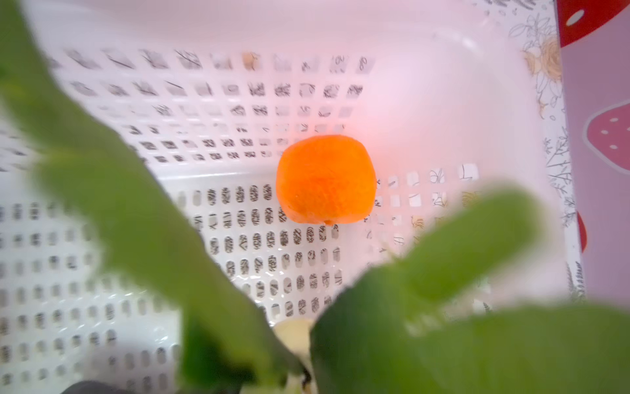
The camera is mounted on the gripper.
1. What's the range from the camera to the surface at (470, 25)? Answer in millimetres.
Roughly 72 millimetres from the viewpoint.
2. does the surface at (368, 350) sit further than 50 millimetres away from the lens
Yes
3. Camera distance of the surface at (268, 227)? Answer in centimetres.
Estimated at 15.9 centimetres.
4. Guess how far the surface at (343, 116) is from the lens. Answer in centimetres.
That's 11.1 centimetres.
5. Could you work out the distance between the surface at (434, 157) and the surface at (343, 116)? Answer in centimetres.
Straight line: 4.6 centimetres.
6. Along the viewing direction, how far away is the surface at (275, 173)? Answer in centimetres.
I'd estimate 15.8 centimetres.
